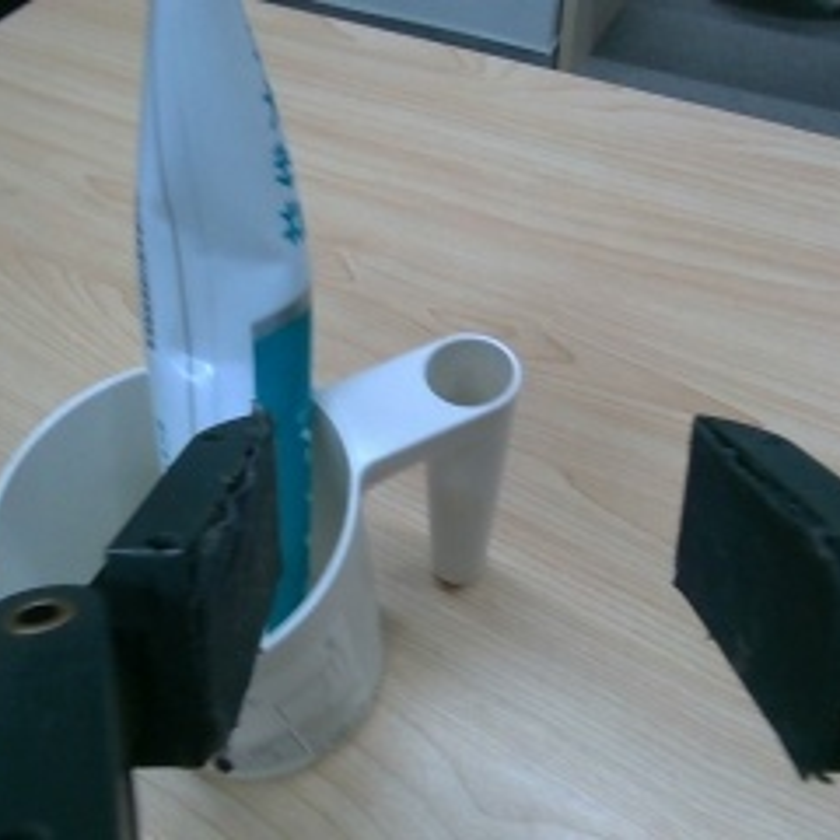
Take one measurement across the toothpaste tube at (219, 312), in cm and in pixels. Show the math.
Actual size ≈ 3.4 cm
Opposite edges: (143, 318), (311, 305)
Size in the image = √((311 − 143)² + (318 − 305)²) = 169 px
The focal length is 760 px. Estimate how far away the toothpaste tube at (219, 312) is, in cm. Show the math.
Depth = focal length × actual size / size in the image = 760 × 3.4 / 169 = 15.3 cm
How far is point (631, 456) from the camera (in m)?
0.27
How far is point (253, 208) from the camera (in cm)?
13.5
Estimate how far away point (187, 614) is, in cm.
6.9
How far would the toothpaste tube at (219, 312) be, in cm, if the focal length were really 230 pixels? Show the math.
Depth = focal length × actual size / size in the image = 230 × 3.4 / 169 = 4.6 cm
